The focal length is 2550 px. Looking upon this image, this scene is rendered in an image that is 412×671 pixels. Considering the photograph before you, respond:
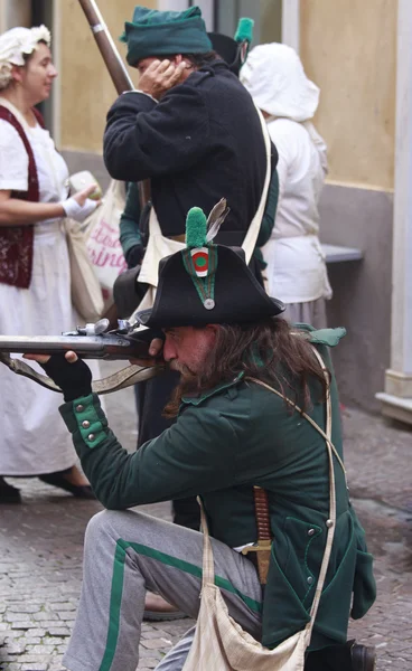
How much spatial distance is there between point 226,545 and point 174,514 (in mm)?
2643

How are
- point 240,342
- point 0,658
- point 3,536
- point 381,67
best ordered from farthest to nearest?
point 381,67 > point 3,536 > point 0,658 > point 240,342

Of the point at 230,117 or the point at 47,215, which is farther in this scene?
the point at 47,215

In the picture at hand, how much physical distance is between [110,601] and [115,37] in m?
14.2

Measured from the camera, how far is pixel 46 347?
20.1 feet

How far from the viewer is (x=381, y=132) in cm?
1390

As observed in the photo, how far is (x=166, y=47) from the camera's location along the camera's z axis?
8700mm

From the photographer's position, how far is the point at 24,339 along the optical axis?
6.10 m

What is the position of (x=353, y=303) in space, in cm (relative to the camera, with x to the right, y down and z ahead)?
(83, -18, 1444)

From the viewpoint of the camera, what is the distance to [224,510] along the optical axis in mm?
6291

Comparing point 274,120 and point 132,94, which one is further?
point 274,120

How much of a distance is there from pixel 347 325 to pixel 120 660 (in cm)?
847

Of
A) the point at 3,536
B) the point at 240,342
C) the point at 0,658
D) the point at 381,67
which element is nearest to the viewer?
the point at 240,342

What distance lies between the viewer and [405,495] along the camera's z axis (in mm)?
11451

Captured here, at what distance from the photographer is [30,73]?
10.8 m

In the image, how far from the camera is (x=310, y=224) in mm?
11801

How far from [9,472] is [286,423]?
4872 millimetres

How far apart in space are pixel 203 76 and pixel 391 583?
205 cm

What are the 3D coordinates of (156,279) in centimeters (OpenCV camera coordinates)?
(-17, -20, 879)

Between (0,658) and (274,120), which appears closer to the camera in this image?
(0,658)

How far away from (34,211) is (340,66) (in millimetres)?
4339

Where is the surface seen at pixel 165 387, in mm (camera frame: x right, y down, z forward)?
(-141, 180, 8797)

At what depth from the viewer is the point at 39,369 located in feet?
36.1
